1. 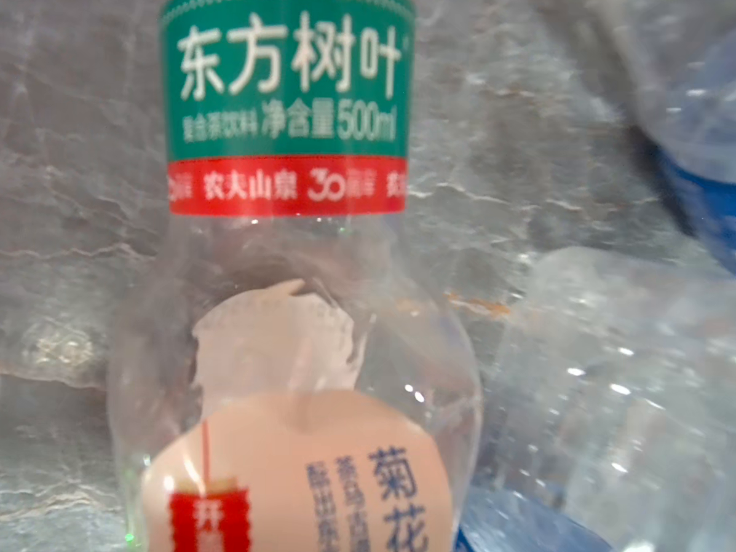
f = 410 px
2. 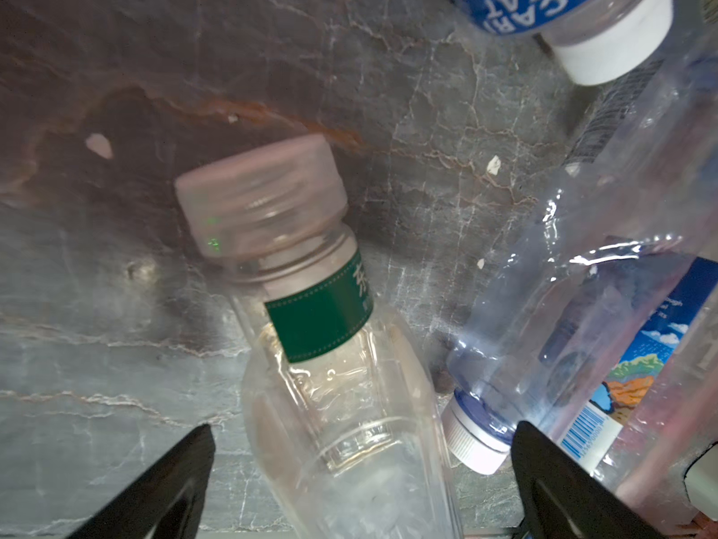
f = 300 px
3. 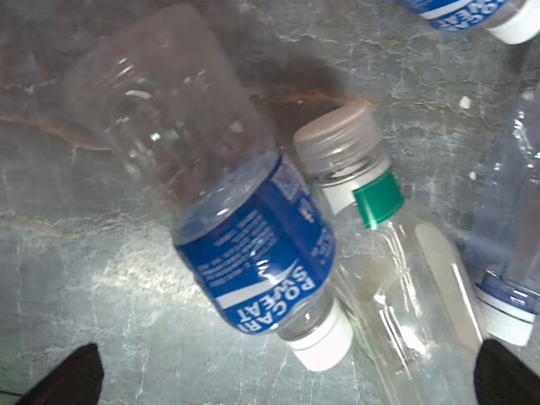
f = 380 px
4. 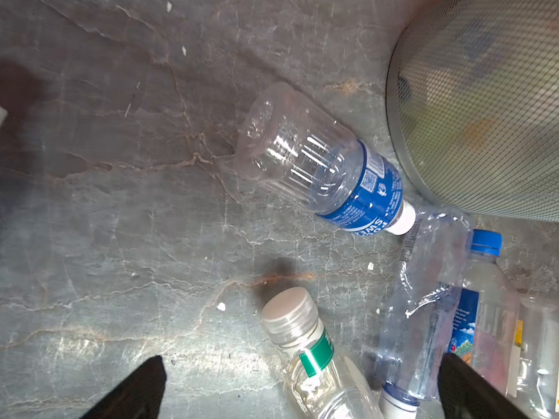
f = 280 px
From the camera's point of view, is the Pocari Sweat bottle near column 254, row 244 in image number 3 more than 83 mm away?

Yes.

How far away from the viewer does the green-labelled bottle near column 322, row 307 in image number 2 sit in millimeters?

About 76 mm.

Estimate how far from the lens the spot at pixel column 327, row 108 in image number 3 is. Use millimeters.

About 207 mm.

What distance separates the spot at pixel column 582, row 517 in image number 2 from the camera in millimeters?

About 66 mm.

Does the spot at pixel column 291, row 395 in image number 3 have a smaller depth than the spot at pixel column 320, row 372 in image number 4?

No.

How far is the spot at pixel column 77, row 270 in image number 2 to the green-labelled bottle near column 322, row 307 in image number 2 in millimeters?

About 84 mm.

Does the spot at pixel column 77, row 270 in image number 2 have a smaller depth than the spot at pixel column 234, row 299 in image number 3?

Yes.

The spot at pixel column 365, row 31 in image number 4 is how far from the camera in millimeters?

About 260 mm.

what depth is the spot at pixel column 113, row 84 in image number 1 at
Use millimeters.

About 90 mm.

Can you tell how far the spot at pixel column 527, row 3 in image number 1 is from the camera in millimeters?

About 123 mm.

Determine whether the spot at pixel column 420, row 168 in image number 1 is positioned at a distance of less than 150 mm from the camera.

Yes.

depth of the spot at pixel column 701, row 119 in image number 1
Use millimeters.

About 108 mm.

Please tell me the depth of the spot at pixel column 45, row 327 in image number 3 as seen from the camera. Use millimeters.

About 200 mm.

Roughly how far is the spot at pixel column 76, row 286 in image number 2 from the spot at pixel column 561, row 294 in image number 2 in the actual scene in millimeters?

About 176 mm.

